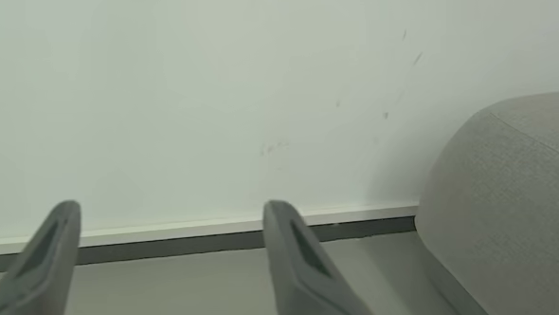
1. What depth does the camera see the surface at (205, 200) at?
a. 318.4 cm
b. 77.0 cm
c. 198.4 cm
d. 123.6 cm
b
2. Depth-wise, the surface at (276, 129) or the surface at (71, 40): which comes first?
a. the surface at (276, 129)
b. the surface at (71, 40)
b
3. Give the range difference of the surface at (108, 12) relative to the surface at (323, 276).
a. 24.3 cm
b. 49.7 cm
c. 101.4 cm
b
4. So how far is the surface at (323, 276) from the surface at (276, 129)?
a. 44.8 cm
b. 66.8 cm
b
